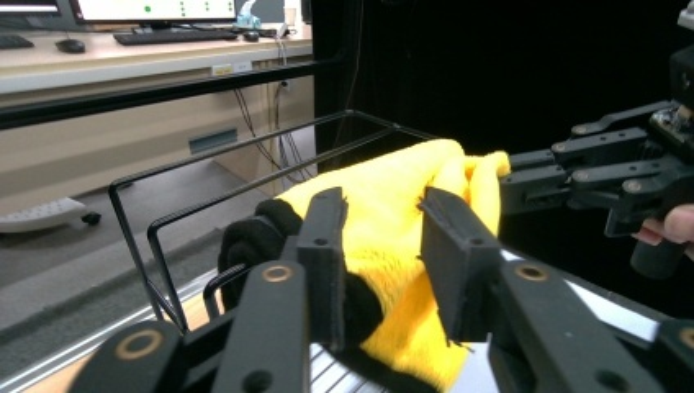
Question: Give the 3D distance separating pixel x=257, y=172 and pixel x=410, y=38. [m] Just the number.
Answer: 0.98

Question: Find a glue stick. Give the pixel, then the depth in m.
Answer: no glue stick in this image

